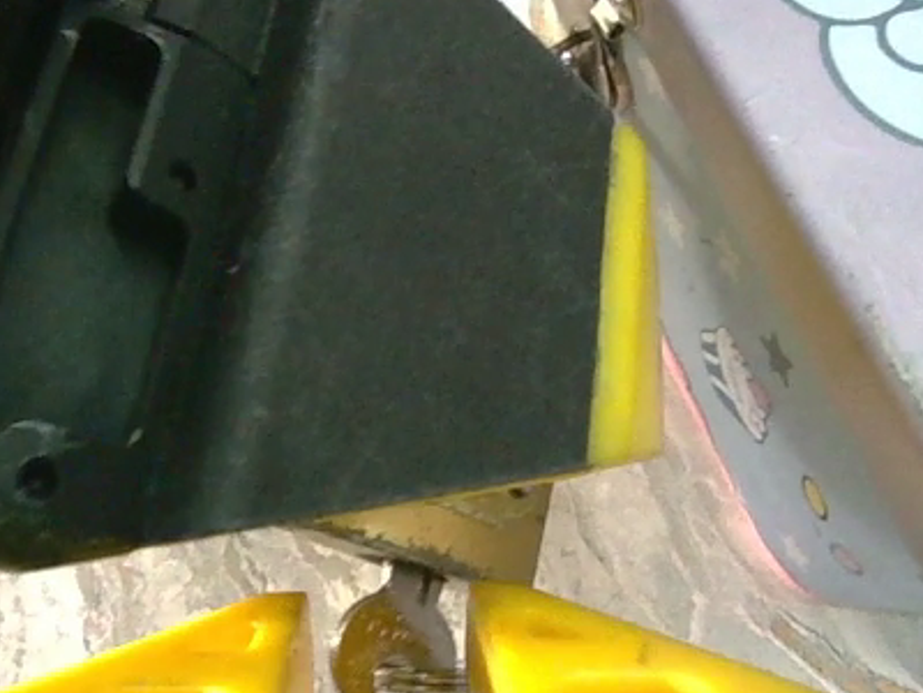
what correction lines the end effector up with the key seen at (391,677)? horizontal and vertical left by 0.0 cm / down by 0.6 cm
How far do I need to slide sideways to line up with the padlock seen at (437,539)? right by 0.5 cm
Depth to the padlock seen at (437,539), please. 9.3 cm
